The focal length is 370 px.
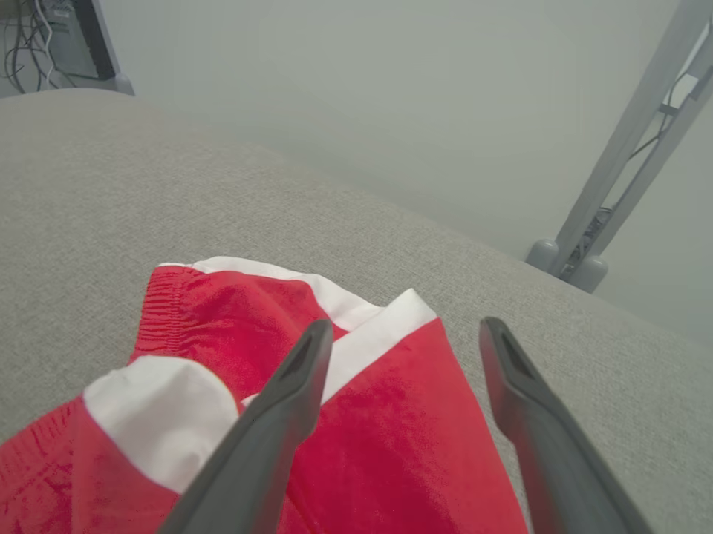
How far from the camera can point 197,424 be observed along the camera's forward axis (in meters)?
0.124

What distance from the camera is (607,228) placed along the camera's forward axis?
49.2 centimetres

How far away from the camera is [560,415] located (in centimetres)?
6.6

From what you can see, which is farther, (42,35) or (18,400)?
(42,35)

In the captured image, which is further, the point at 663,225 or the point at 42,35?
the point at 42,35

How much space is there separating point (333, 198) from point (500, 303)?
0.573 ft

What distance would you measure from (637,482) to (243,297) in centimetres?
21.3

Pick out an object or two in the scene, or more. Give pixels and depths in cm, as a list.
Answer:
- garment (387,446): 12.8 cm

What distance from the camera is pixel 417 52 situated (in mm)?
496

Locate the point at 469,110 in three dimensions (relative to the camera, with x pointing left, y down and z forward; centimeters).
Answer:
(-15.8, -22.1, 50.1)

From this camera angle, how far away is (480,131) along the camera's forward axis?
1.669 ft

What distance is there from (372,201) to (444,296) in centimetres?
13.5

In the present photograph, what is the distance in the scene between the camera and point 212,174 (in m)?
0.339

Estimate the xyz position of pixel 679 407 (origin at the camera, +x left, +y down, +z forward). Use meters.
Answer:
(-0.201, 0.089, 0.203)

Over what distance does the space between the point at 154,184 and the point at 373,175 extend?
1.331ft

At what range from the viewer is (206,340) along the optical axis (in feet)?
0.570

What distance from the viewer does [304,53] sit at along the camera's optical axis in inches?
23.57

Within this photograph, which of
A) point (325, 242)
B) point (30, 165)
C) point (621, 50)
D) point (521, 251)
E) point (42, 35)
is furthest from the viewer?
point (42, 35)
